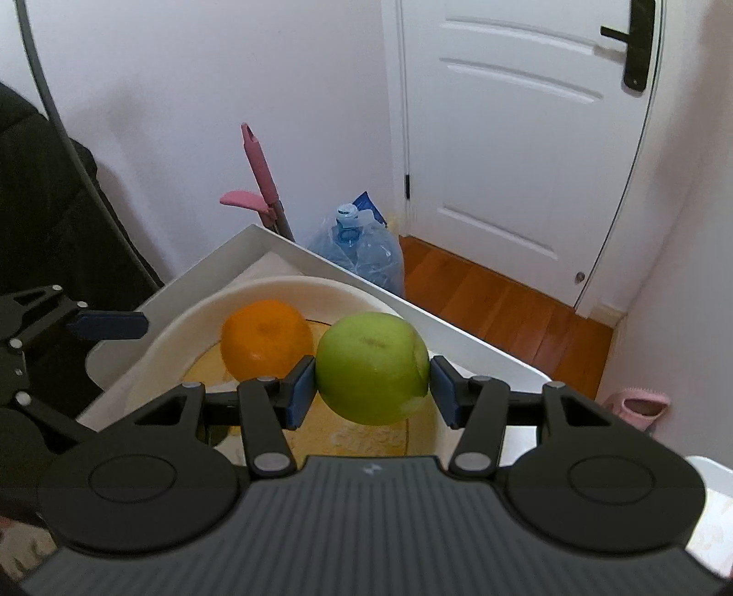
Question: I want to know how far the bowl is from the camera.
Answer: It's about 217 millimetres away.

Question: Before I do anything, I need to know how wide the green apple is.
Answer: Roughly 43 millimetres.

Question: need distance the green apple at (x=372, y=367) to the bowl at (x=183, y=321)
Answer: About 167 millimetres apart.

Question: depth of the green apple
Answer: That's 118 millimetres.

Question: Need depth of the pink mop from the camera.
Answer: 420 millimetres from the camera.

